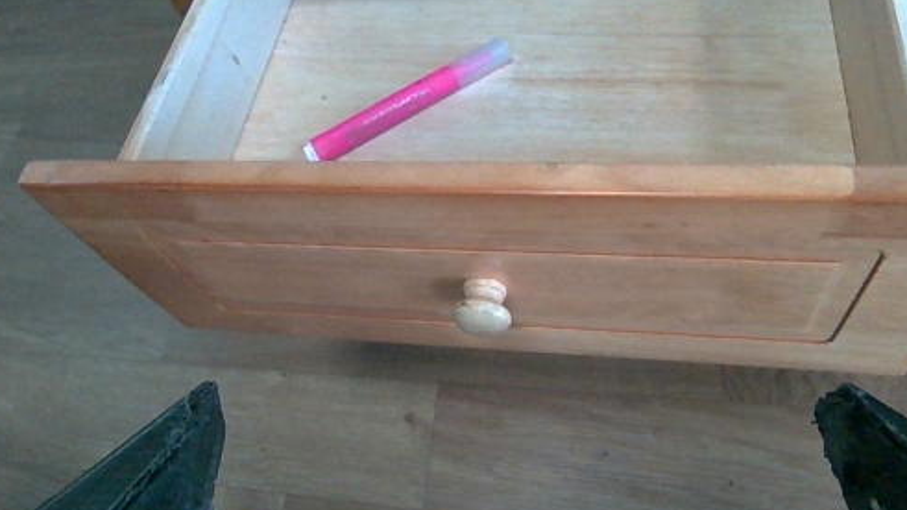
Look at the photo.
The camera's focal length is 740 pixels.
Prompt: The pink marker near (407,104) is how far from the camera?
Response: 16.4 inches

Prompt: How far from the tips of my gripper is the open drawer near (636,237)?
Response: 7.0 inches

Prompt: Left/right offset of the pink marker near (407,104) with respect to the end effector?
Response: 1.3 inches to the left

